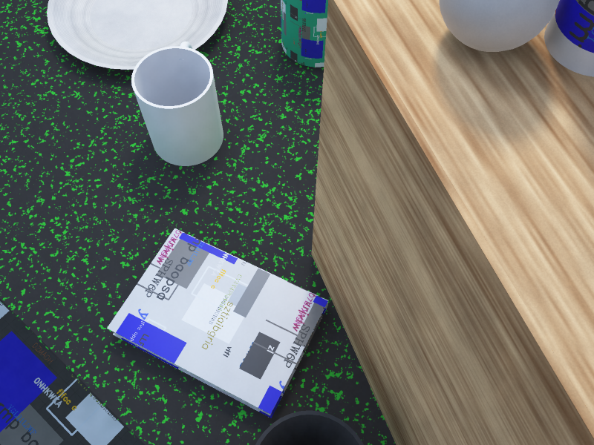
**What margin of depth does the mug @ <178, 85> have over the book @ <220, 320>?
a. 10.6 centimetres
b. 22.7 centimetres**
a. 10.6 centimetres

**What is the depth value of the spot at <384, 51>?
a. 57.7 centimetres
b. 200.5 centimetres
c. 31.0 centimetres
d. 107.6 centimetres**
c. 31.0 centimetres

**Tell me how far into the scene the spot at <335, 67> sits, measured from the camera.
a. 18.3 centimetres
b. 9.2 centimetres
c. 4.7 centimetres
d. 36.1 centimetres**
d. 36.1 centimetres

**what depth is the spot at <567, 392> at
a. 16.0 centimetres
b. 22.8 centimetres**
b. 22.8 centimetres

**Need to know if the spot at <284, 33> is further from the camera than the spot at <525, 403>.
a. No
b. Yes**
b. Yes

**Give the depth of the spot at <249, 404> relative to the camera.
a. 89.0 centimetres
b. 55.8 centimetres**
b. 55.8 centimetres

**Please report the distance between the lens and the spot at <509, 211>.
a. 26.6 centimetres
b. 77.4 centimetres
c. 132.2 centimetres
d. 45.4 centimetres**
a. 26.6 centimetres

